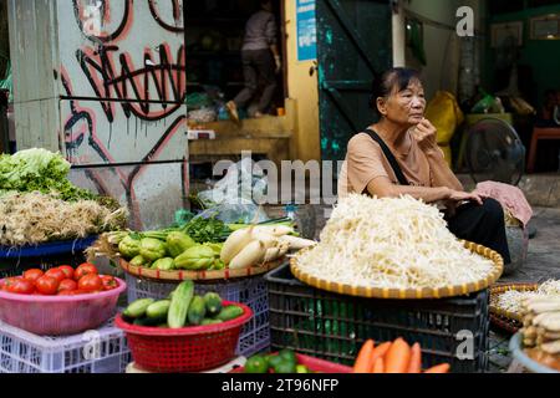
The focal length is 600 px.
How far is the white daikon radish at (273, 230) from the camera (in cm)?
372.9
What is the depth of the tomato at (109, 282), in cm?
331.4
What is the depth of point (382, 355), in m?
2.451
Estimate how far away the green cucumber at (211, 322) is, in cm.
265.6
